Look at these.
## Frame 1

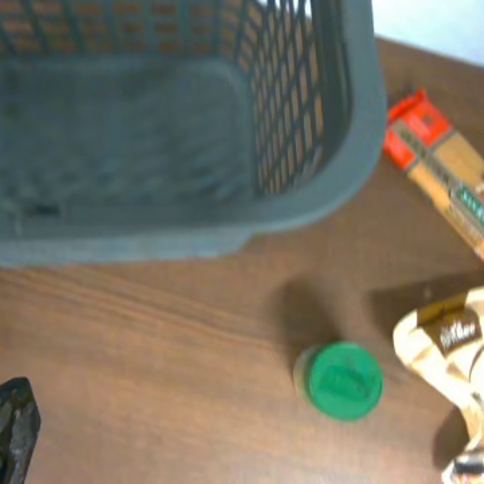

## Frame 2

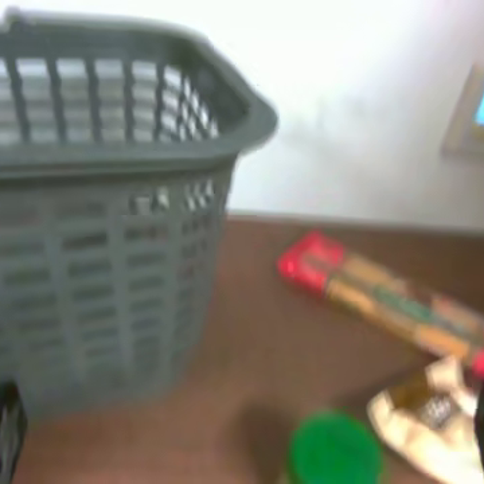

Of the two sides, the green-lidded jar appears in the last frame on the right.
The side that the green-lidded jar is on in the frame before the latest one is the right.
